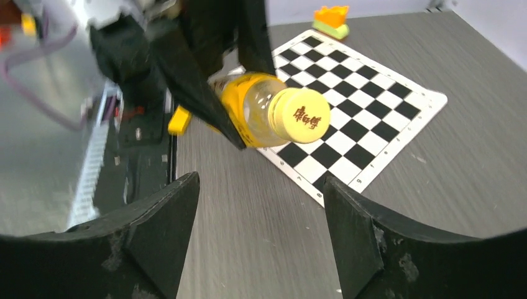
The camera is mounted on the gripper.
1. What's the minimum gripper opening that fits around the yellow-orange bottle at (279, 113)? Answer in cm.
I'd say 5.0 centimetres.
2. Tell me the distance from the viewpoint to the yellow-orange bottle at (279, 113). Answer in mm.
It's roughly 148 millimetres from the lens.
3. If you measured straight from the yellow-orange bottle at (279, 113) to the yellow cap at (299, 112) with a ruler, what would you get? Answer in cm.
Best guess: 1.1 centimetres.
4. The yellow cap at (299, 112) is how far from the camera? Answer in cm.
It's about 14.5 centimetres away.
